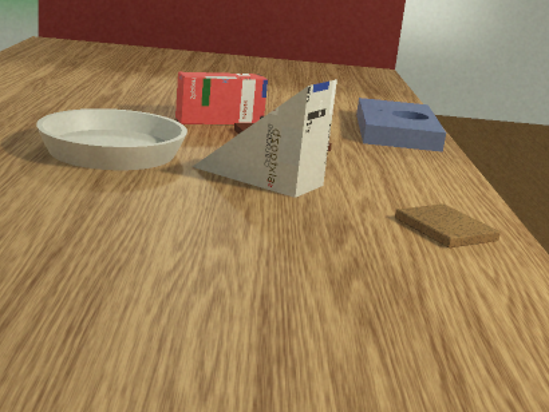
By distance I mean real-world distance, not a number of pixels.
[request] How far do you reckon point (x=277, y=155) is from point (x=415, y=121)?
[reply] About 25.2 centimetres
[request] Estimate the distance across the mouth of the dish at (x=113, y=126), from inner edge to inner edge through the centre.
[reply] About 11.6 centimetres
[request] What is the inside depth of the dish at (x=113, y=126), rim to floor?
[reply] About 1.7 centimetres
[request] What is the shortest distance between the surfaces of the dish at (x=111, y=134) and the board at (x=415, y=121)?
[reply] About 18.8 centimetres
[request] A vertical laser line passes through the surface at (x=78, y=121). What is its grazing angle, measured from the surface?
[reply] About 23 degrees
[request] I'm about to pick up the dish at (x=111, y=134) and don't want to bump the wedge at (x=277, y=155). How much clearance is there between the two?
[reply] About 1.9 centimetres
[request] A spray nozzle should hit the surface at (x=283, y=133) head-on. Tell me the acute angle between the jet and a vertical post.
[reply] About 90 degrees
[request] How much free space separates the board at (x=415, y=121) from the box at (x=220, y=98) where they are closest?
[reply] About 10.0 centimetres
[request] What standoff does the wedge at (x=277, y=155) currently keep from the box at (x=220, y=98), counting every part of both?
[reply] About 11.1 centimetres
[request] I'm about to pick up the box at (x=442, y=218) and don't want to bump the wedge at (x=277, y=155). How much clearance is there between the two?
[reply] About 7.4 centimetres
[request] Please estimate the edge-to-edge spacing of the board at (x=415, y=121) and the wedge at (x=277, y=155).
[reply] About 15.0 centimetres
